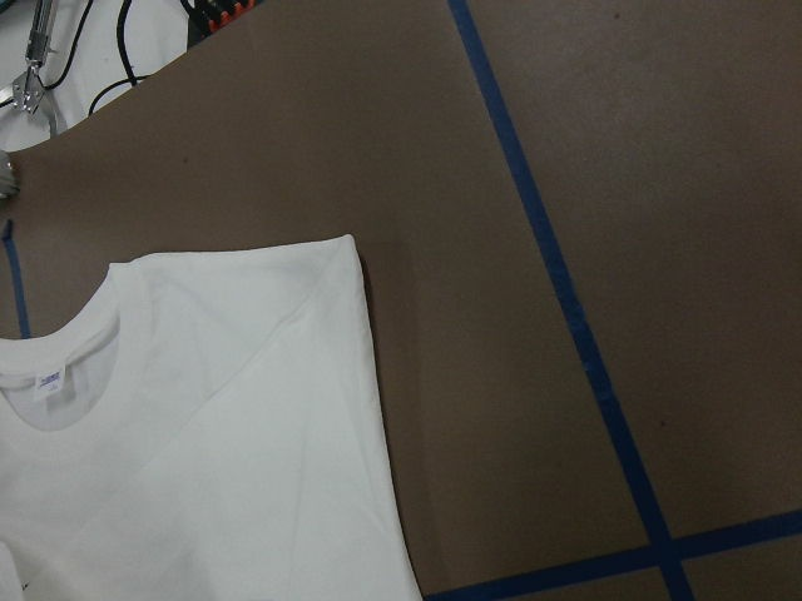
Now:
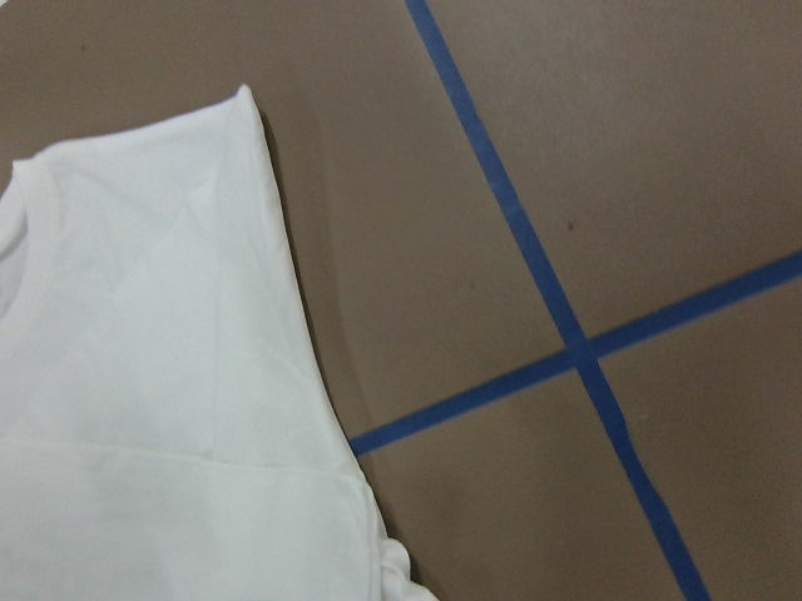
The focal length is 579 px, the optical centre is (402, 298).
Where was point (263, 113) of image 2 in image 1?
[362, 260]
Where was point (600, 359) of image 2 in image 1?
[685, 561]
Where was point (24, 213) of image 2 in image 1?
[116, 314]
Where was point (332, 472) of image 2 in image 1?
out of view
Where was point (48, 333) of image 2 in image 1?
[131, 435]
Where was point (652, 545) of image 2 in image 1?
out of view
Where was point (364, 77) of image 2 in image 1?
[465, 243]
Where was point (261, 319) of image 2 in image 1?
[346, 463]
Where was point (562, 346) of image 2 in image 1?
[646, 541]
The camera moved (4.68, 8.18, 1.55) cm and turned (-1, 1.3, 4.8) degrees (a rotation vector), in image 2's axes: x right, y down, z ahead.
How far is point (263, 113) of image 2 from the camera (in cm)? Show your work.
Match in image 1: (362, 260)
Lens distortion: small
Corrected for the turn = (362, 260) rotated by (1, -1.3, -4.8) degrees = (345, 254)
Parallax in y = 254 - 113 = 141 px
Pixels from centre = 254 - 298 = -44 px
Depth = (focal length * move down - pixels from centre * move ahead) / parallax = (579 * 8.18 - (-44) * 1.55) / 141 = (4736.22 - (-68.2)) / 141 = 4804.42 / 141 = 34.1 cm
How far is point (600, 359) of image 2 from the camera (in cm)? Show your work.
Match in image 1: (685, 561)
Lens distortion: small
Corrected for the turn = (685, 561) rotated by (1, -1.3, -4.8) degrees = (687, 523)
Parallax in y = 523 - 359 = 164 px
Pixels from centre = 523 - 298 = 225 px
Depth = (focal length * move down - pixels from centre * move ahead) / parallax = (579 * 8.18 - 225 * 1.55) / 164 = (4736.22 - 348.75) / 164 = 4387.47 / 164 = 26.8 cm
